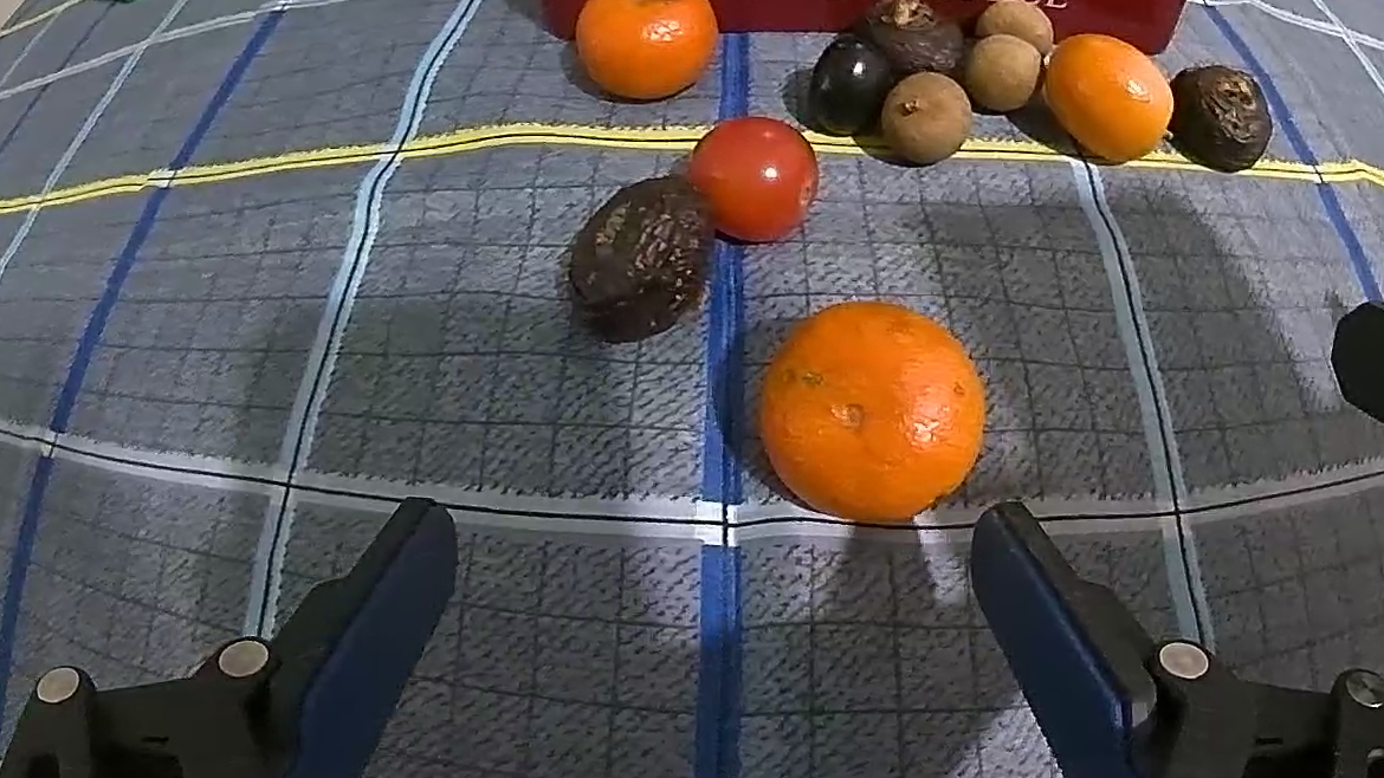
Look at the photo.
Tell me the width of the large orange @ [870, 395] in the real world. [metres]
0.041 m
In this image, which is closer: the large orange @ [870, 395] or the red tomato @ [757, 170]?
The large orange
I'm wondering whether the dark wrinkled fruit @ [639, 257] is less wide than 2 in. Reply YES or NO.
YES
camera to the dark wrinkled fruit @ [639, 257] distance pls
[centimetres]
15.2 cm
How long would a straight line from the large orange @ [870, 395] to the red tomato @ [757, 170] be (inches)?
2.6 in
